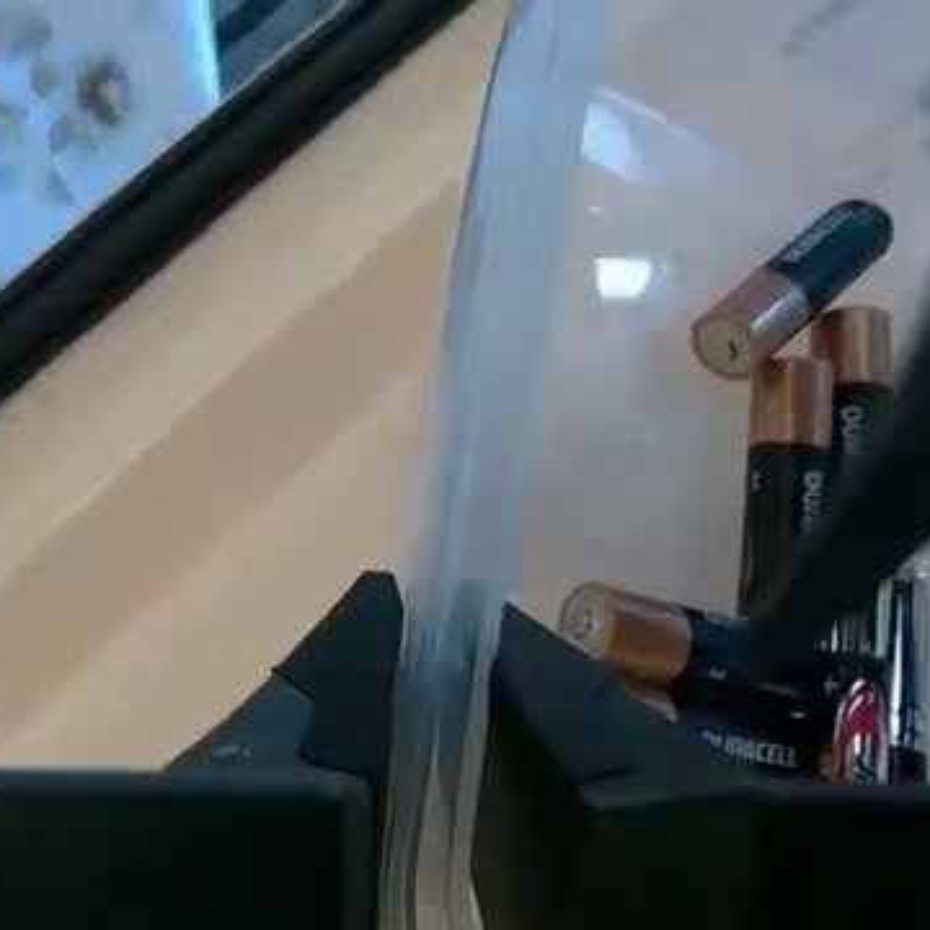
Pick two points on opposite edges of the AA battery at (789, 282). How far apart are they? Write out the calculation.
Actual span ≈ 1.4 cm
Endpoints: (770, 260), (816, 313)
Span in pixels = √((816 - 770)² + (313 - 260)²) = 70 px
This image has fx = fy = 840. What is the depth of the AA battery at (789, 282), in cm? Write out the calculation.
Depth = focal length × actual span / span in pixels = 840 × 1.4 / 70 = 16.8 cm
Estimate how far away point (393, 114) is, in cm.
28.9
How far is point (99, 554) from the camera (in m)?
0.25
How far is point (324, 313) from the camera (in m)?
0.27
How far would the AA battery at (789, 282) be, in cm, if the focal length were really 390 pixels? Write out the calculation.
Depth = focal length × actual span / span in pixels = 390 × 1.4 / 70 = 7.8 cm
